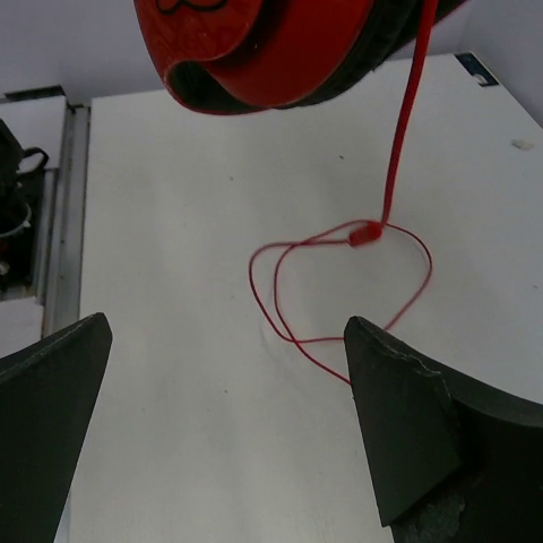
<question>The ear cup near x=268, y=51 sideways from the fingers: how far?</question>
<answer>0.013 m right</answer>
<question>I need the approach-axis distance from the fingertips to the ear cup near x=268, y=51.</question>
<answer>Around 0.055 m</answer>
